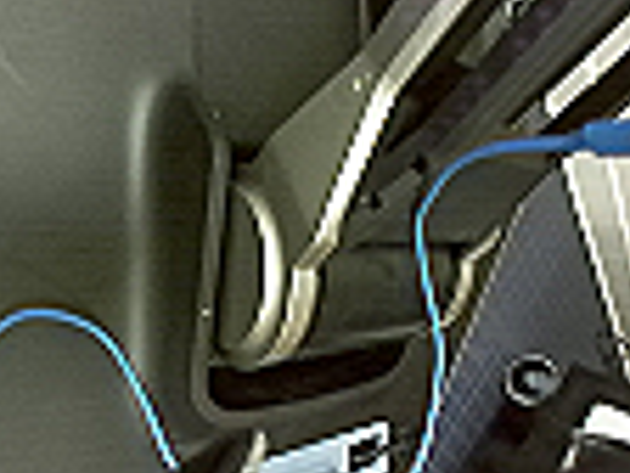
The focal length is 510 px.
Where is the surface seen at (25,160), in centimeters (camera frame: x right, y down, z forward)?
(-15.3, -4.0, 26.8)

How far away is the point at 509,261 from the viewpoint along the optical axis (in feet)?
3.95

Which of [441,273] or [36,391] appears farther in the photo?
[441,273]

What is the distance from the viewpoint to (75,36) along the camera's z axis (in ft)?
0.92

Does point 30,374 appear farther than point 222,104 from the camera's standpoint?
No

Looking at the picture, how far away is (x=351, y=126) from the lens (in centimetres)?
25.6

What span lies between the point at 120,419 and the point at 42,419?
0.04 meters

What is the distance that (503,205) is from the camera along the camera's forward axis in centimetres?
32.7

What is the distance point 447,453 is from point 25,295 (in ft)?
3.71

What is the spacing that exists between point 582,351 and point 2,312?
5.593 ft

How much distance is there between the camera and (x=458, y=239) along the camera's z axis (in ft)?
1.11

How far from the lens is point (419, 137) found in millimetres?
258

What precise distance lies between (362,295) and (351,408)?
17.1cm

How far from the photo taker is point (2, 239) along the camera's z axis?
0.862ft

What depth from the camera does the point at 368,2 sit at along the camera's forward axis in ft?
1.51

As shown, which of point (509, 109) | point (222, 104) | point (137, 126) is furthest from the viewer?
point (222, 104)

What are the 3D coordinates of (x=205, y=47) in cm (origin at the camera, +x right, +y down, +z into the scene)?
(-7.8, -13.3, 36.2)
